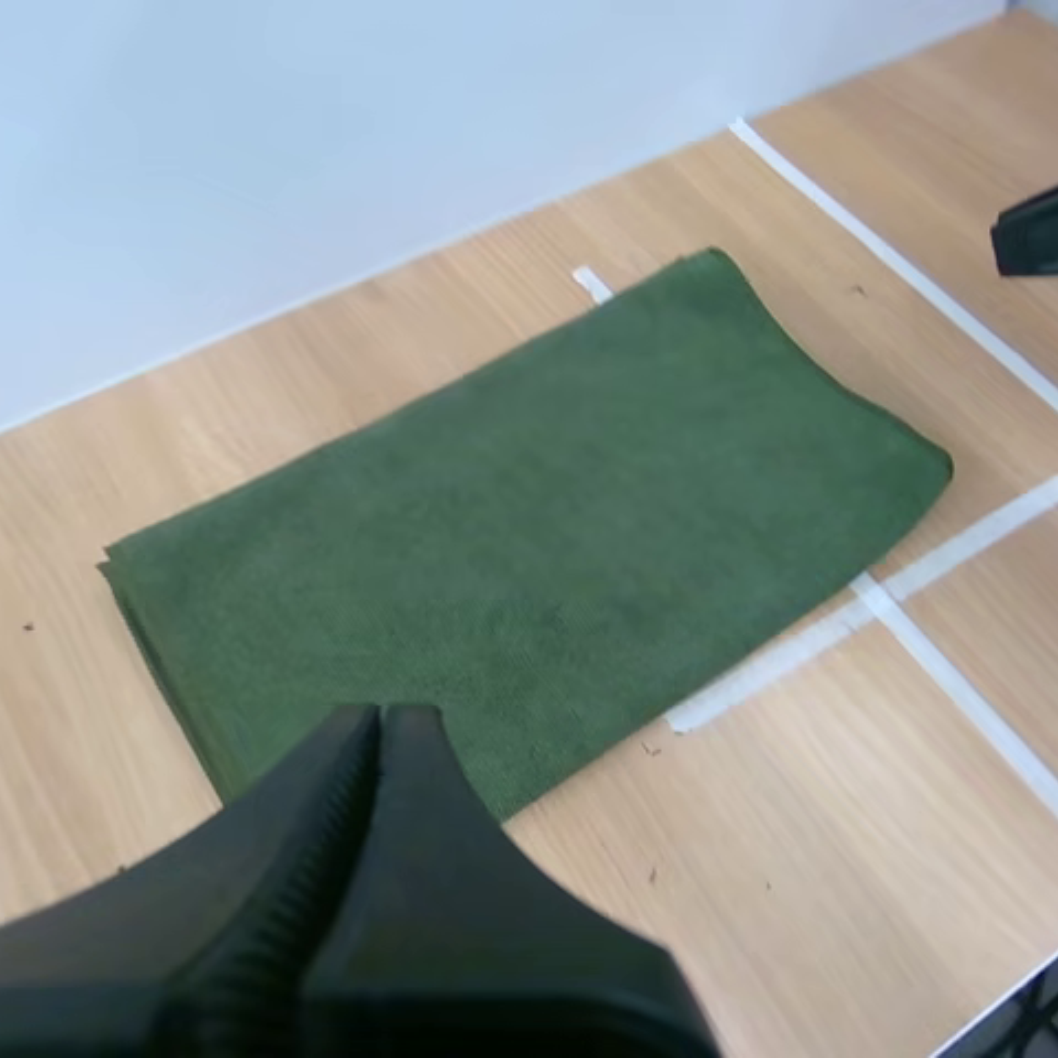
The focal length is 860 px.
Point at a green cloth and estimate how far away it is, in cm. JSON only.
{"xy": [563, 538], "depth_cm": 39.6}
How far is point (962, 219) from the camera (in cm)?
51.5
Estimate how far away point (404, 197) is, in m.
0.464
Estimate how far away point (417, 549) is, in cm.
39.5
